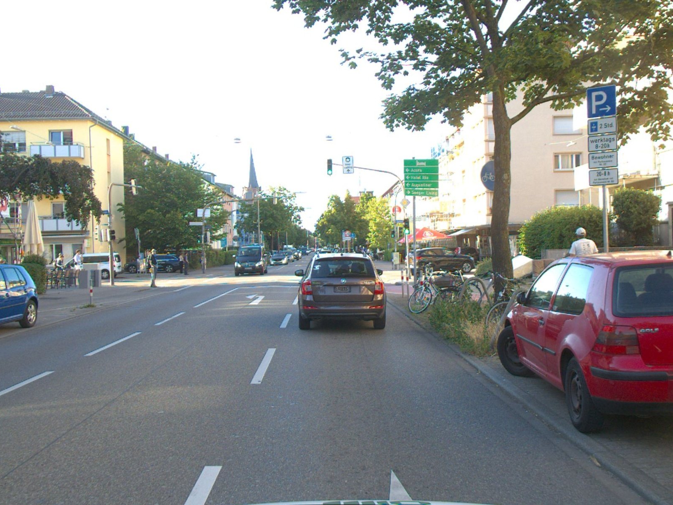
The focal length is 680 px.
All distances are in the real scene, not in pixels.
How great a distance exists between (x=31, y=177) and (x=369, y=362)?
70.4 ft

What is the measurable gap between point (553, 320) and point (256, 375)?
366 cm

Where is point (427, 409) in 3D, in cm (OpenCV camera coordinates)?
(89, 146, 661)

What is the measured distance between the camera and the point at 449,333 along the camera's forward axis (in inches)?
461

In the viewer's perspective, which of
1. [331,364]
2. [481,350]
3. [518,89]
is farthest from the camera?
[518,89]

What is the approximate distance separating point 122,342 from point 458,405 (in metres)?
7.37

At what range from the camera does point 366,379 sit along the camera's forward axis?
321 inches

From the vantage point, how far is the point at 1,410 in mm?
6804

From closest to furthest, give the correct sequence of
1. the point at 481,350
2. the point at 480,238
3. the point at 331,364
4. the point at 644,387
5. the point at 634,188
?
1. the point at 644,387
2. the point at 331,364
3. the point at 481,350
4. the point at 634,188
5. the point at 480,238

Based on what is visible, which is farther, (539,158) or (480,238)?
(480,238)

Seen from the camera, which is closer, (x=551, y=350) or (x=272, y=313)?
(x=551, y=350)

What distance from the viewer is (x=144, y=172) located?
6189 cm

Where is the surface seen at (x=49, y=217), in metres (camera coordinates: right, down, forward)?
(-22.80, -2.64, 53.99)

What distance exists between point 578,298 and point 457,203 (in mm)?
67161

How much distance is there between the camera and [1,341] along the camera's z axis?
1361 centimetres

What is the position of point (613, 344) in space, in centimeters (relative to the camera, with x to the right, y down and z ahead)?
(211, 67, 516)

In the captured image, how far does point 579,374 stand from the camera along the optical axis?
5.77 meters

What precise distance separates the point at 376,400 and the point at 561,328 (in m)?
2.00

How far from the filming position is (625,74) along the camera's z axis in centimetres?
1007

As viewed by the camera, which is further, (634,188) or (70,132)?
(70,132)

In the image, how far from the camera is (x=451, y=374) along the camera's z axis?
335 inches

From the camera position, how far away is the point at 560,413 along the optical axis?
20.7 feet

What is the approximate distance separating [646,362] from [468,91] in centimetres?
769
